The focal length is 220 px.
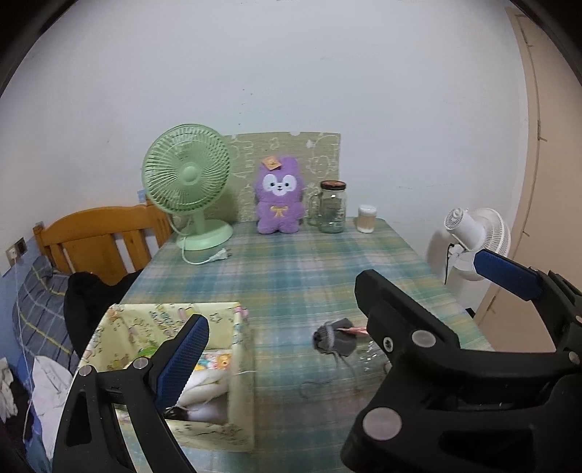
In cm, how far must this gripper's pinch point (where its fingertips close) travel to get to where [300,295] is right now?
27.5

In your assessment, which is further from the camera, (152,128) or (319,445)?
(152,128)

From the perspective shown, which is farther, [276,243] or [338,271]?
[276,243]

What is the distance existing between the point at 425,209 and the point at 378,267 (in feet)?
1.49

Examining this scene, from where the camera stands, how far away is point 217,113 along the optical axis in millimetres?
532

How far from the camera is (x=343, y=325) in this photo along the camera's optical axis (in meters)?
0.30

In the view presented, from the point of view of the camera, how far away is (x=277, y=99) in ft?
1.74

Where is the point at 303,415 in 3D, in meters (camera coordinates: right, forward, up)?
(0.012, 0.213, -0.189)

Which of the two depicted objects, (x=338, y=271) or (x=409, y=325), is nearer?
(x=409, y=325)

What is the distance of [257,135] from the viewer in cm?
58.2

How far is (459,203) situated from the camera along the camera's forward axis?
2.406ft

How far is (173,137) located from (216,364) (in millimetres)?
436

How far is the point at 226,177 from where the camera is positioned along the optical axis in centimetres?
49.7

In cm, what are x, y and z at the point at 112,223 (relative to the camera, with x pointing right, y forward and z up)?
(-66.6, 62.1, 11.2)

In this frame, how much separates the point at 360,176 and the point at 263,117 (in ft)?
1.15

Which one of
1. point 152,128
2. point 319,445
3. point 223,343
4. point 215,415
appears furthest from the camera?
point 152,128

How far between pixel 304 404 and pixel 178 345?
0.703 feet

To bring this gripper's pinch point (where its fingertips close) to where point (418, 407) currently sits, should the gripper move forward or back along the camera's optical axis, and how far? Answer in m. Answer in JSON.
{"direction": "back", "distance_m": 0.093}

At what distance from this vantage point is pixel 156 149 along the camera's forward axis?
372 mm

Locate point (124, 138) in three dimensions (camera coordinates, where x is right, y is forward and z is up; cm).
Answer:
(-56.2, 51.0, 38.4)

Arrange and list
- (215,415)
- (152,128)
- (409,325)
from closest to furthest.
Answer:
(409,325) → (215,415) → (152,128)

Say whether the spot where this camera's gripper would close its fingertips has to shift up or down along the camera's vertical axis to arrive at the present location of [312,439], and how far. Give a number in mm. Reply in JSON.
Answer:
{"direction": "down", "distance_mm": 171}

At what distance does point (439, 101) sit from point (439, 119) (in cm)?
7.2

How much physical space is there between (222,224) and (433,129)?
0.79 meters

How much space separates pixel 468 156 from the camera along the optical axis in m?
0.63

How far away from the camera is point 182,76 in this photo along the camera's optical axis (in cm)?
44.8

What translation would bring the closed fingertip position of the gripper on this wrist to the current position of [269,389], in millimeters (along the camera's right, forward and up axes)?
(-30, 116, -136)
